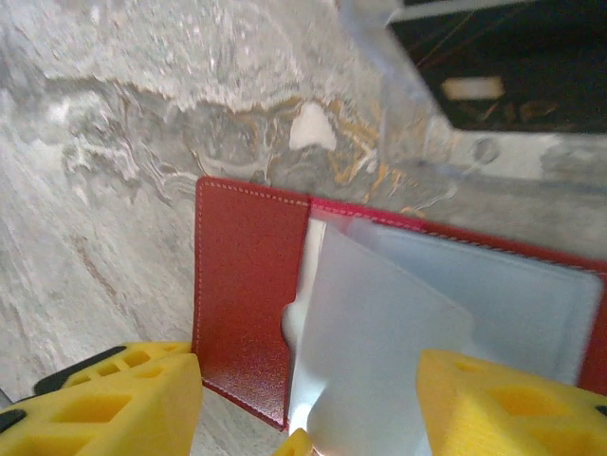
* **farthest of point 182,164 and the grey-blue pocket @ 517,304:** Point 182,164
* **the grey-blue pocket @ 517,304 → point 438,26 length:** 3 inches
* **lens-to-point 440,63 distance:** 3 inches
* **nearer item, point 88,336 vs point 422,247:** Point 422,247
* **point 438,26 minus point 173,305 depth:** -6 inches
